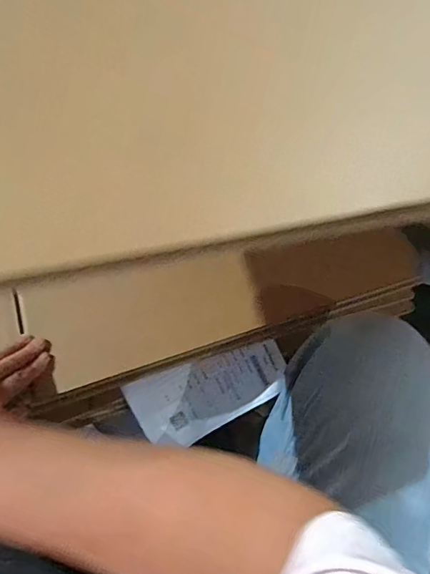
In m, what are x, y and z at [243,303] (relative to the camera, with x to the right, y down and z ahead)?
(0.041, 0.023, 0.604)

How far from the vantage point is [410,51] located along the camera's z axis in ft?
6.002

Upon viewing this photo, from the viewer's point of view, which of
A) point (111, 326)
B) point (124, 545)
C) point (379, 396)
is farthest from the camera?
point (111, 326)

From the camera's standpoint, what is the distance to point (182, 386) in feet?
1.792

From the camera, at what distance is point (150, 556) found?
204 mm

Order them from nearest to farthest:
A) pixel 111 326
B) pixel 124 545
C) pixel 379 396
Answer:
1. pixel 124 545
2. pixel 379 396
3. pixel 111 326

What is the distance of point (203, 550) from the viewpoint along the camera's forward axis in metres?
0.214

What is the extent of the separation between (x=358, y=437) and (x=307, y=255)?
46.7 cm

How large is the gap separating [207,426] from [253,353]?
115 millimetres

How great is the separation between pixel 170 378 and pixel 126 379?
0.066 metres

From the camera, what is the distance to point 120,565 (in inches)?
7.73

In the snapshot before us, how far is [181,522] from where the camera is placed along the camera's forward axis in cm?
21.4

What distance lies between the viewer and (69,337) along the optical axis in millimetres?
531

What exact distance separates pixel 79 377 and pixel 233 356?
0.667 ft

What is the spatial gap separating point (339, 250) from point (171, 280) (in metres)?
0.379

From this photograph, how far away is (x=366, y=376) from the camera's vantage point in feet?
1.312

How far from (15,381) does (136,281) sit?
0.618 ft

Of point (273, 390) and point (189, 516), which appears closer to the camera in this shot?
point (189, 516)

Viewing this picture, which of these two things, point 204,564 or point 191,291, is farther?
point 191,291

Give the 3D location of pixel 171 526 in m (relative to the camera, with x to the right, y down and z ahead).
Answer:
(-0.022, 0.119, 0.211)

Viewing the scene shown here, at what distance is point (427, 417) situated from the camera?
39.3 centimetres

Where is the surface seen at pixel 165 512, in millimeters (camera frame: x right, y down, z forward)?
(-25, 112, 212)

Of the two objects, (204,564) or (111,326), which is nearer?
(204,564)
